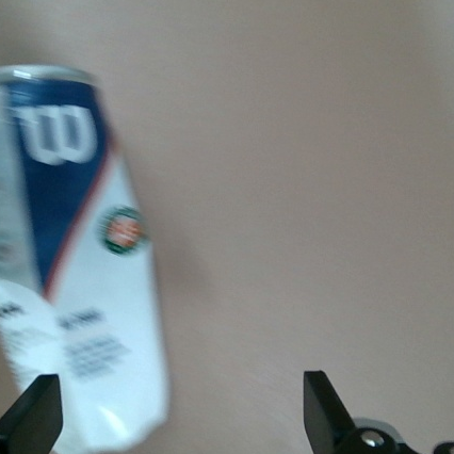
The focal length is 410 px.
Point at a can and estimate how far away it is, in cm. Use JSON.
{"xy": [62, 244], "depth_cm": 20.2}
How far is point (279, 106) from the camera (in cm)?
30.6
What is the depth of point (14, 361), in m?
0.210
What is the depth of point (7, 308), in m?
0.199
